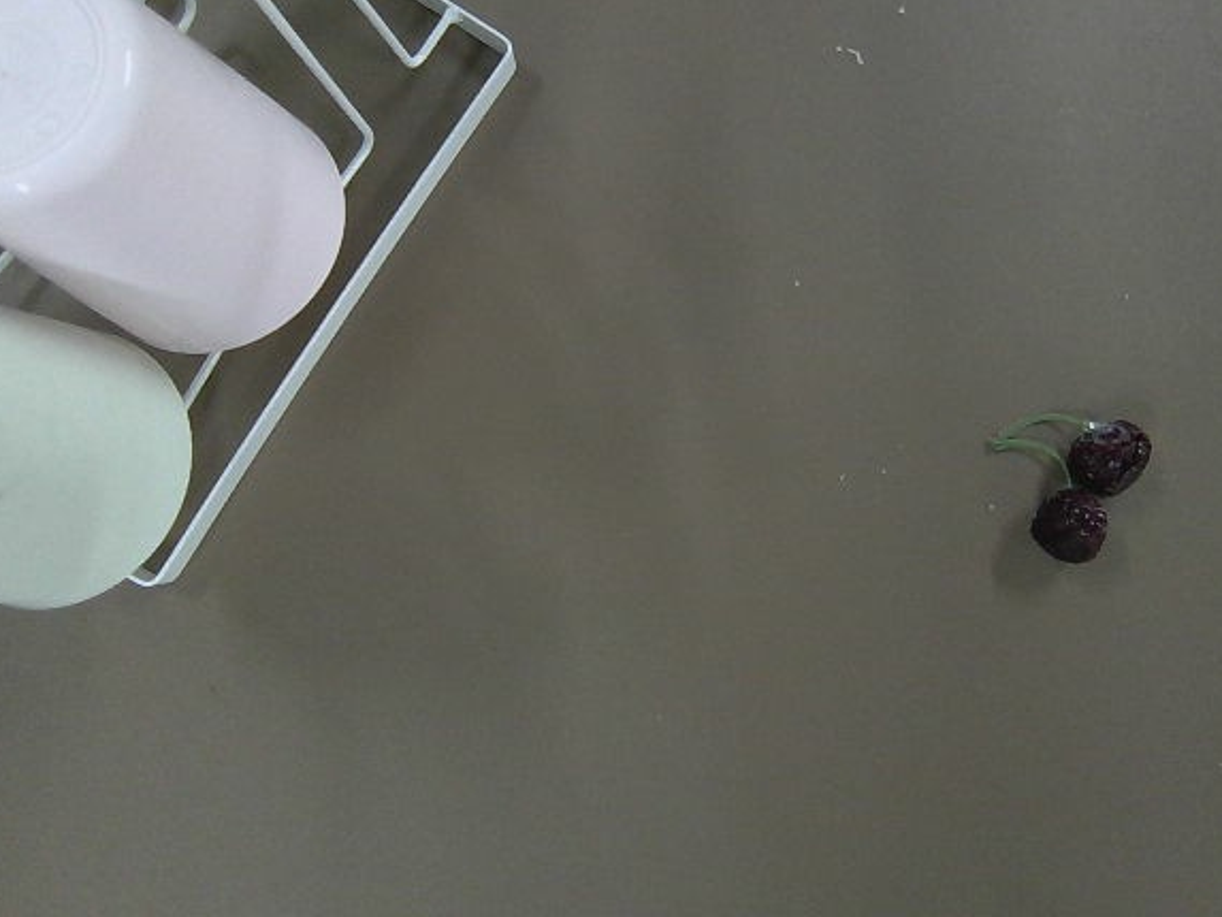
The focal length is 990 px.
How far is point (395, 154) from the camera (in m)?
0.36
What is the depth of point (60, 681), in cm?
33.9
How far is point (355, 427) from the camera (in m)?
0.35
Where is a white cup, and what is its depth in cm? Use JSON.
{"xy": [152, 182], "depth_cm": 21.0}
